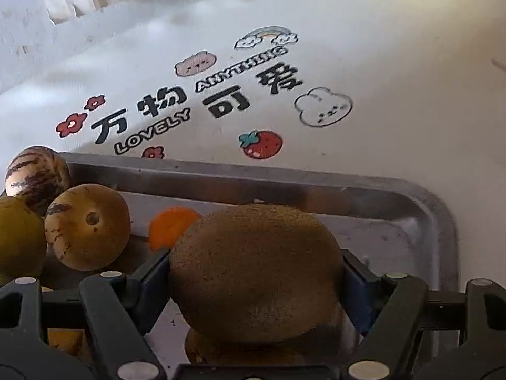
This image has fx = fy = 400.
**Question:** Hauling the brown kiwi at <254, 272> over to the orange at <166, 227>, which side of the brown kiwi is the leading side, left or right?
[a] left [b] right
**Answer:** [a]

**Question:** To crop this photo so the brown kiwi stays in but the orange at <166, 227> is cut off, which side should I trim from, left or right?
[a] right [b] left
**Answer:** [b]

